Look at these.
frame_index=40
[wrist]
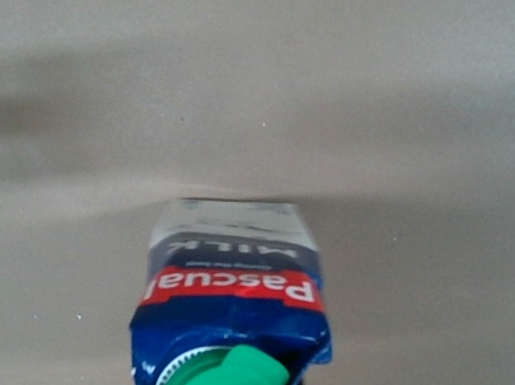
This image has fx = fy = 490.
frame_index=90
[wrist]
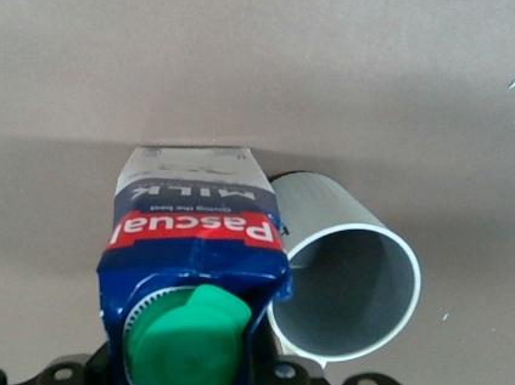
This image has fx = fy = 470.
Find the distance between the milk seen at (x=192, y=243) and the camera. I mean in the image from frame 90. I'd say 5.1 inches.
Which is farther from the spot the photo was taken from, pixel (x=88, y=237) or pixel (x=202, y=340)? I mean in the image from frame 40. Pixel (x=88, y=237), it's more distant.
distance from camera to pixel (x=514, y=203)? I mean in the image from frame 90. The camera is 13.9 inches from pixel (x=514, y=203).
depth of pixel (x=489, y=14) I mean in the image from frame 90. Roughly 11.9 inches from the viewpoint.
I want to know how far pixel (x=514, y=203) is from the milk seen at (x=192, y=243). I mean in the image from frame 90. I get 11.9 inches.
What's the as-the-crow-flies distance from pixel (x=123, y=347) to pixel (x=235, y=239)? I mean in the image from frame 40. Roughly 6.6 inches in a straight line.
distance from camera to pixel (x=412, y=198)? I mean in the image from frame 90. 13.2 inches, roughly.
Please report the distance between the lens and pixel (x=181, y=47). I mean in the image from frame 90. Depth: 10.9 inches.
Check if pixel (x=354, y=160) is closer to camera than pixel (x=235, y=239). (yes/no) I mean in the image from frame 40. No.
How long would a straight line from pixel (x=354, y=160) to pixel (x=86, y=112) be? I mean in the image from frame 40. Just about 6.2 inches.
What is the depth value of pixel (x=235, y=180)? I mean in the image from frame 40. Roughly 11.6 inches from the viewpoint.
